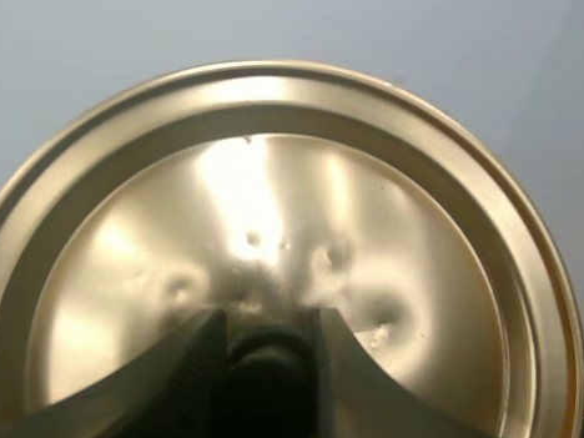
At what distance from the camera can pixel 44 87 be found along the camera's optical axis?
1.247 feet

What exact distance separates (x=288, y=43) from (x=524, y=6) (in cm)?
24.7

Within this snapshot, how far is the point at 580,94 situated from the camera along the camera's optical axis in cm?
50.5

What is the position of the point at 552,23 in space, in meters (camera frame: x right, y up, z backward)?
(0.267, 0.202, -0.476)

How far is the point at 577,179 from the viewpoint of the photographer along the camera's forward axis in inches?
20.93

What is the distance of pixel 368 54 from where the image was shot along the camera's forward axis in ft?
1.435

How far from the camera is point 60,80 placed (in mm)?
382

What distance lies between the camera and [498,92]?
1.575ft

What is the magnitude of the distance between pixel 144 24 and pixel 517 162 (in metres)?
0.389

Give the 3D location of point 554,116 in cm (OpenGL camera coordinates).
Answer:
(28.3, 11.1, -50.3)

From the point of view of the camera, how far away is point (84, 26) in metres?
0.376

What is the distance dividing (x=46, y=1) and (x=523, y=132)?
454 mm

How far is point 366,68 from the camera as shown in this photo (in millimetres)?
439

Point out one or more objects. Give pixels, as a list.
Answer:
- lid (288,197)

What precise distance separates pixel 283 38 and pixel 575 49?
0.317 m
